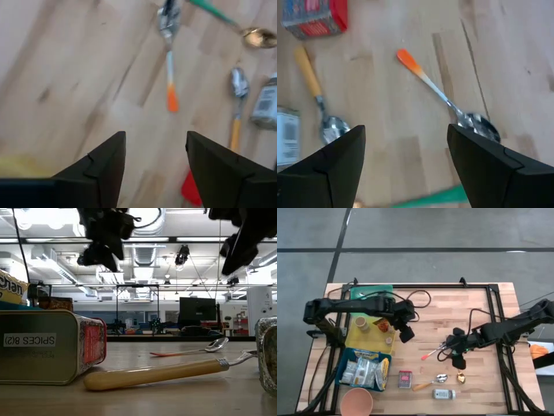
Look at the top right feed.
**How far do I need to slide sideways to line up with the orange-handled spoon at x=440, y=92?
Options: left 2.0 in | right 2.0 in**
right 2.0 in

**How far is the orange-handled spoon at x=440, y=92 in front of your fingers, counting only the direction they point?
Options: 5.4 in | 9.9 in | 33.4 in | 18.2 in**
5.4 in

